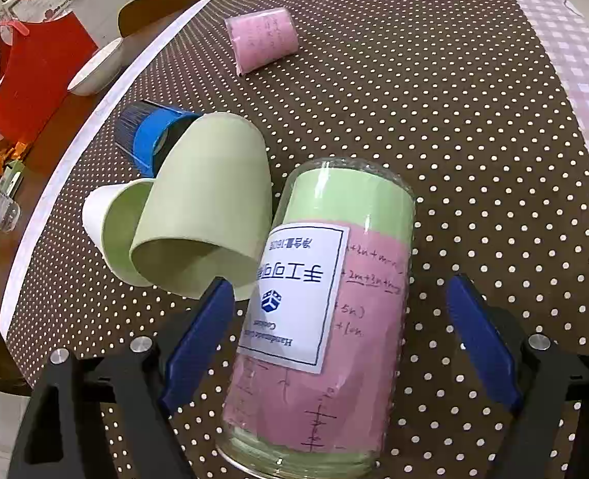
Operator: Let me know the depth of the pale green plastic cup located at 205,211.
A) 3.9 inches B) 5.8 inches
Robot: B
Operator: Estimate the distance between the camera and the white label located at 323,320.
A) 1.2 inches B) 7.7 inches C) 2.2 inches D) 4.1 inches
Robot: D
Operator: Is it the brown polka-dot tablecloth located at 441,82 or the surface at 170,27 that's closer to the camera?
A) the surface at 170,27 B) the brown polka-dot tablecloth located at 441,82
Robot: B
Operator: Compute the depth of the pink cup located at 261,38 in camera coordinates.
A) 10.6 inches B) 16.5 inches
Robot: A
